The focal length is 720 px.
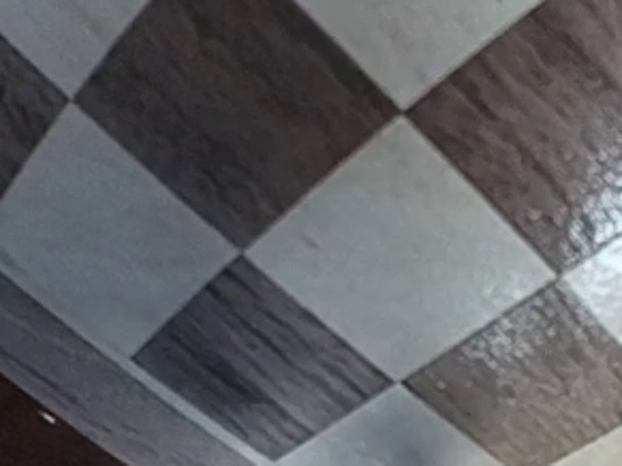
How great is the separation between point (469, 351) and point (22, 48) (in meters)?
0.074

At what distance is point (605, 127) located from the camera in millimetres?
79

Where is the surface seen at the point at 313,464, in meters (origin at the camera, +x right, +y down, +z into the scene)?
(0.000, 0.039, 0.119)

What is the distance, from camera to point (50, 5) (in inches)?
3.29

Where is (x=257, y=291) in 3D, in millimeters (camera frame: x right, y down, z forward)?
(-8, 8, 101)

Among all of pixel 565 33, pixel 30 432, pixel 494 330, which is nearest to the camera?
pixel 565 33

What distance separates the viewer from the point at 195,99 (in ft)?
0.285

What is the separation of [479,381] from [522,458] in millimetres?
19

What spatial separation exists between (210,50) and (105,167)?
0.023 metres

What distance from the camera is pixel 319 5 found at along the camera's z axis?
0.078 metres

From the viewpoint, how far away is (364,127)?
0.085 meters

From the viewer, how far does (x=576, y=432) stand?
10.6 centimetres

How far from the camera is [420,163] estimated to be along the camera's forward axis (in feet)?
0.283

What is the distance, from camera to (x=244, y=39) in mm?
82

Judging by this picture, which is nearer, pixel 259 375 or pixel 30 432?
pixel 259 375

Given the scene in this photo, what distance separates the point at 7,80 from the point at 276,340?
53 mm

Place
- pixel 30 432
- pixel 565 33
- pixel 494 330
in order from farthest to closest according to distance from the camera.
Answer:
pixel 30 432
pixel 494 330
pixel 565 33

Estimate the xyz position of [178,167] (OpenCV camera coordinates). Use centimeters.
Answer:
(-1.7, -0.8, 9.3)

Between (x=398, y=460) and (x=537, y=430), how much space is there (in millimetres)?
24

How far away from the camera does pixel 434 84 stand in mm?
81

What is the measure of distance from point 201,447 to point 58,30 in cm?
7.3

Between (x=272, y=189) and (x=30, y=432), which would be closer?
(x=272, y=189)

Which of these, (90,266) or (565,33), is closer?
(565,33)
